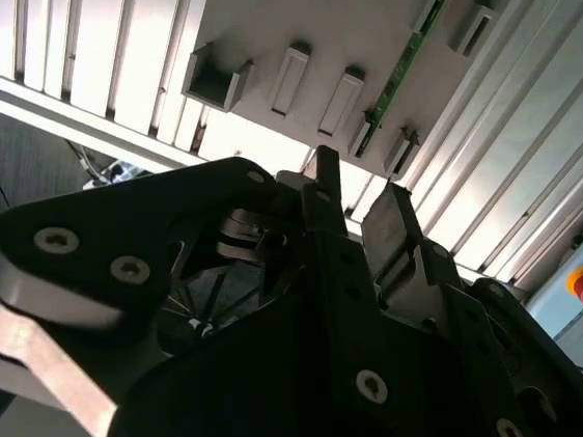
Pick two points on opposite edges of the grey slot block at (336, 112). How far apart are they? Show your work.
Real size ≈ 5.4 cm
Endpoints: (326, 134), (355, 76)
Size in the image = √((355 - 326)² + (134 - 76)²) = 65 px
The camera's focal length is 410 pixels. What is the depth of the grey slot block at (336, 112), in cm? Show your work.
Depth = focal length · real size / size in the image = 410 · 5.4 / 65 = 34.1 cm
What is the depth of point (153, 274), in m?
0.071
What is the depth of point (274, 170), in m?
0.392
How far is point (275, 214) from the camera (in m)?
0.112
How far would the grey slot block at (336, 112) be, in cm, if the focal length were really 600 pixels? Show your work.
Depth = focal length · real size / size in the image = 600 · 5.4 / 65 = 49.8 cm
